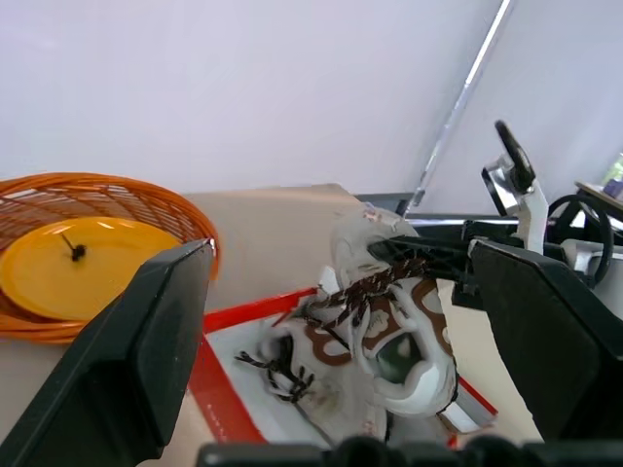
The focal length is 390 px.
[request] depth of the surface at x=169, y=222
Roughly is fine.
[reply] About 20 in from the camera.
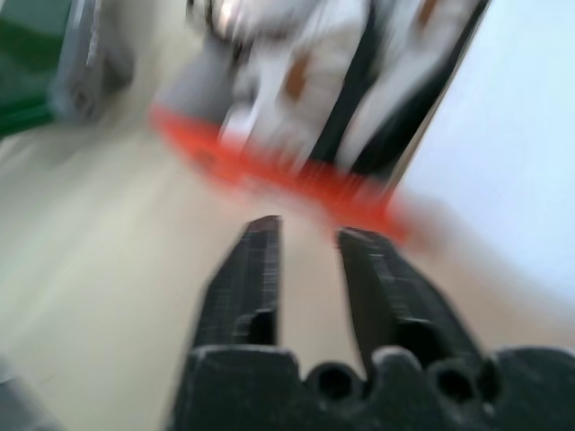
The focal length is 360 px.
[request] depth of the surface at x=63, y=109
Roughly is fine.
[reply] About 10 in from the camera.
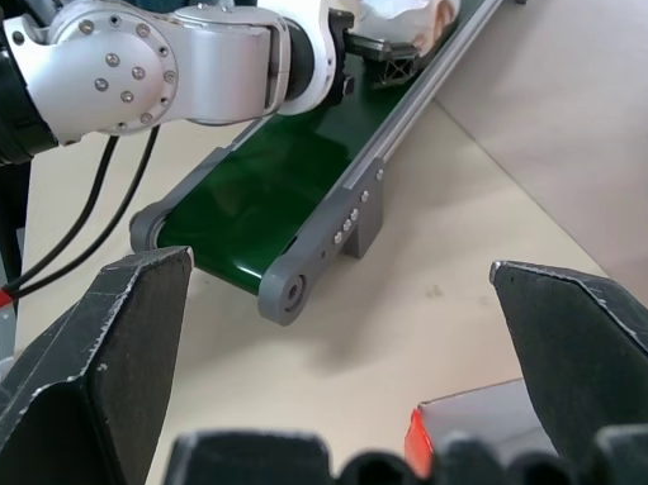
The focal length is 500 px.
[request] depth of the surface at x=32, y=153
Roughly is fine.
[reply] About 9 in from the camera.
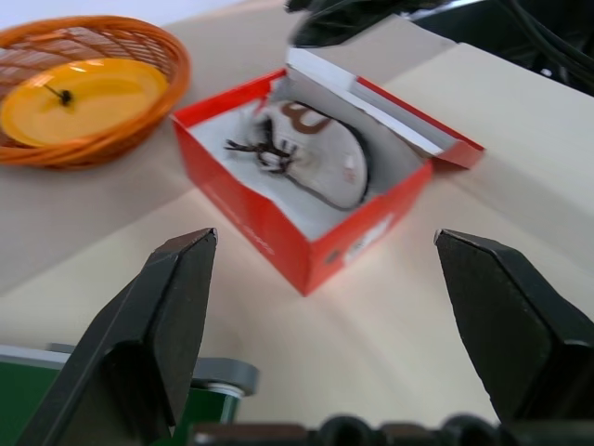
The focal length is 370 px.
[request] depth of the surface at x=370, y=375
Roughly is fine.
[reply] About 11 in from the camera.
